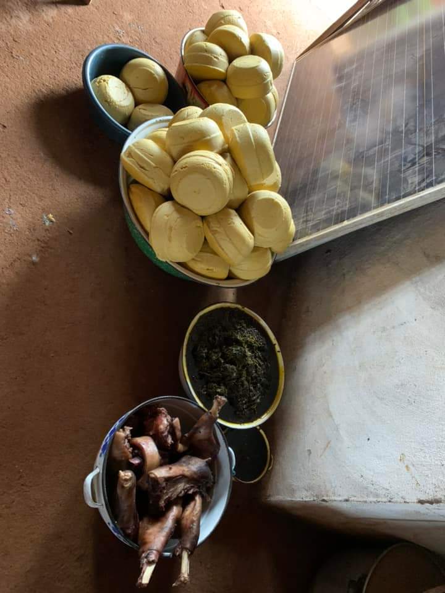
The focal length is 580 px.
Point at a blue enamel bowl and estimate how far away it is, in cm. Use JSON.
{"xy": [114, 67], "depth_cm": 153.6}
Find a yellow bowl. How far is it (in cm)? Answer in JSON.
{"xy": [278, 368], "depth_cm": 137.2}
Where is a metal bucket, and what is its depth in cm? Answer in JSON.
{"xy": [142, 231], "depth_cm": 127.9}
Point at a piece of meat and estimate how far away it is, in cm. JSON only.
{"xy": [188, 537], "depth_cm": 99.8}
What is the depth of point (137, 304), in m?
1.390
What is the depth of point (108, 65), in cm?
152.0
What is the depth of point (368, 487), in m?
1.140
